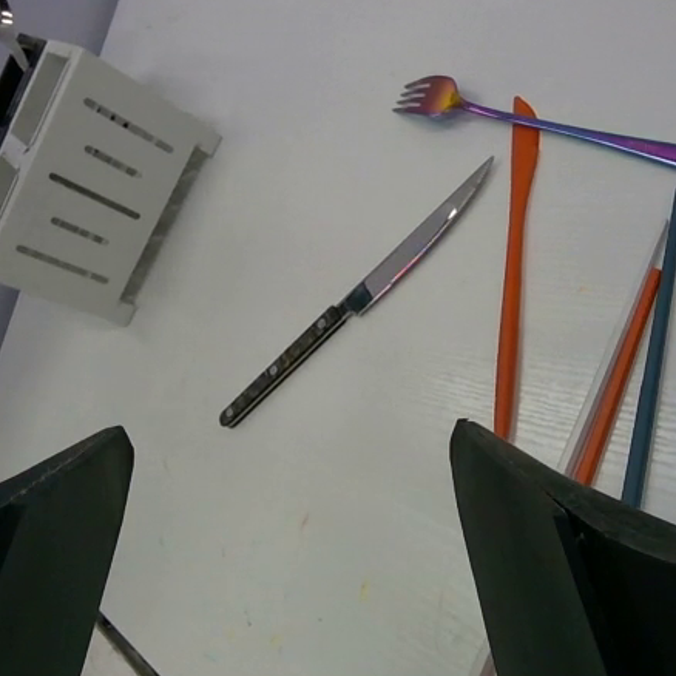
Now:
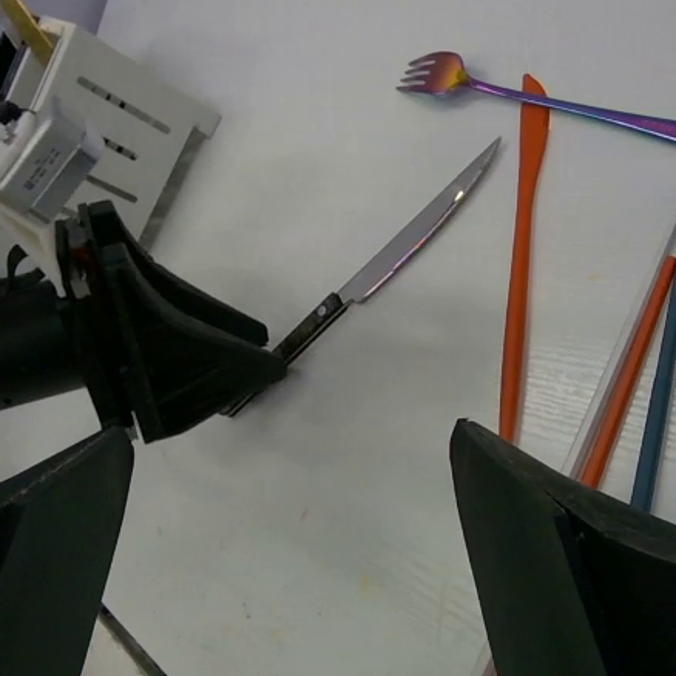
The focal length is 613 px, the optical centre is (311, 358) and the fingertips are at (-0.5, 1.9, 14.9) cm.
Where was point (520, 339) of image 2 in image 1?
[513, 349]
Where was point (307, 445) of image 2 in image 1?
[308, 454]
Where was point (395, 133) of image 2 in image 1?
[392, 153]
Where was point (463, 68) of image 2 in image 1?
[457, 91]
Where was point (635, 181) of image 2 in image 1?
[621, 198]
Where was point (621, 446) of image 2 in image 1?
[611, 450]
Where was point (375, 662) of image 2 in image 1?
[375, 666]
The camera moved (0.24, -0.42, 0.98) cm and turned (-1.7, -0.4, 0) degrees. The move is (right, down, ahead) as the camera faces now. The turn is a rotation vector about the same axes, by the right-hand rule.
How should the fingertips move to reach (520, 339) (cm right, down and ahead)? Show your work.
Same point in image 1: (513, 349)
Lens distortion: small
Corrected for the turn = (513, 349) rotated by (1.7, 0.4, 0) degrees = (518, 331)
Disparity in y = 331 - 339 = -8 px, too small to triangulate
Estimated depth: about 27.0 cm
Right of the camera = (x - centre x) * depth / focal length = (520 - 311) * 27.0 / 613 = 9.2 cm
Down from the camera = (y - centre y) * depth / focal length = (339 - 358) * 27.0 / 613 = -0.8 cm
Offset = (right, down, depth) - fingertips = (9.2, -0.8, 27.0) - (-0.5, 1.9, 14.9) = (9.7, -2.7, 12.1) cm
Is that point where the fingertips would close? no
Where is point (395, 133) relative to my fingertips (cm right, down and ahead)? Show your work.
Same point in image 1: (392, 153)
Lens distortion: small
Corrected for the turn = (392, 153) rotated by (1.7, 0.4, 0) degrees = (397, 132)
Disparity in x = 397 - 395 = 2 px, too small to triangulate
Estimated depth: about 35.7 cm
Right of the camera = (x - centre x) * depth / focal length = (395 - 311) * 35.7 / 613 = 4.9 cm
Down from the camera = (y - centre y) * depth / focal length = (133 - 358) * 35.7 / 613 = -13.1 cm
Offset = (right, down, depth) - fingertips = (4.9, -13.1, 35.7) - (-0.5, 1.9, 14.9) = (5.4, -15.0, 20.8) cm
Is that point where the fingertips would close? no
